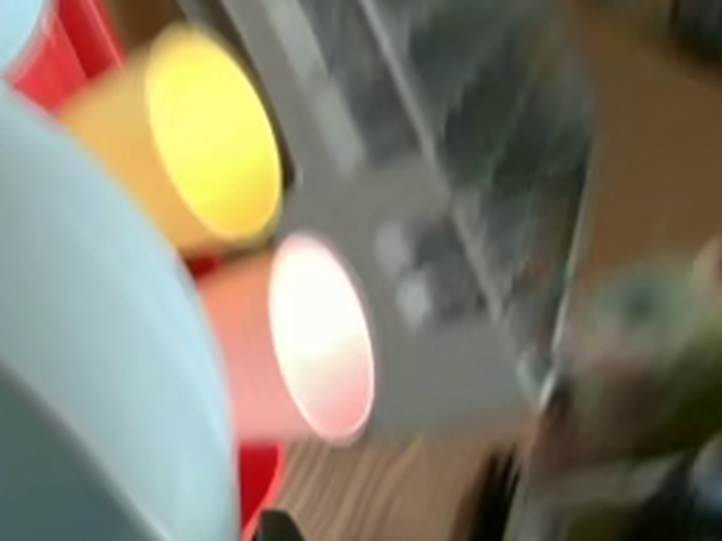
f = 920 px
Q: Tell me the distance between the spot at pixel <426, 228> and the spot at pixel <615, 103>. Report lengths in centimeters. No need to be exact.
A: 49 cm
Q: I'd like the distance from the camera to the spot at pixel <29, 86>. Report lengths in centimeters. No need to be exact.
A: 35 cm
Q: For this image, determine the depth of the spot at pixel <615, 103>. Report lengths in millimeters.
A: 908 mm
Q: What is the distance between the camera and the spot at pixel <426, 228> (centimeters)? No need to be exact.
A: 49 cm
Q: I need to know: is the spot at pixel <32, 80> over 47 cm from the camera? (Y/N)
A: N
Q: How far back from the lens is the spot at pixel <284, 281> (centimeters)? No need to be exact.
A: 33 cm
